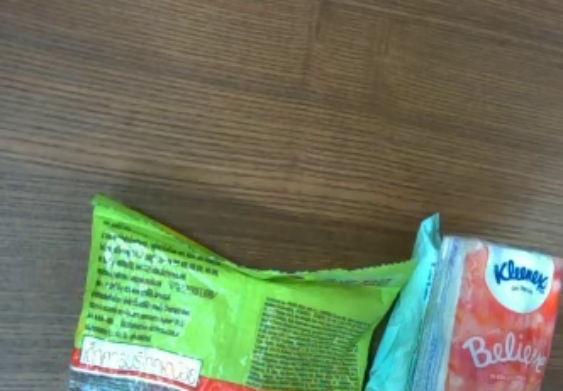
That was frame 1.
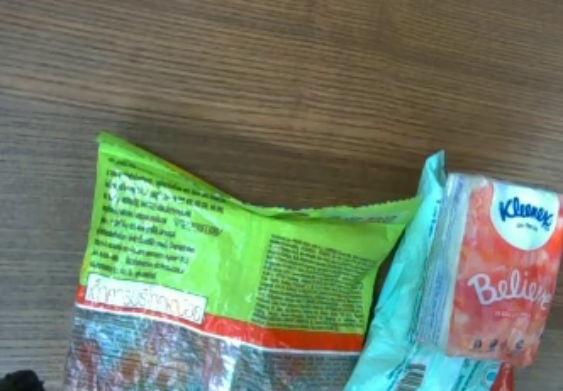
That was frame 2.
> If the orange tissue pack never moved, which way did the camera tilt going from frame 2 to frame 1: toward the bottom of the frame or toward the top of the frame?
toward the top of the frame
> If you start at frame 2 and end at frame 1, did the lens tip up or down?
up
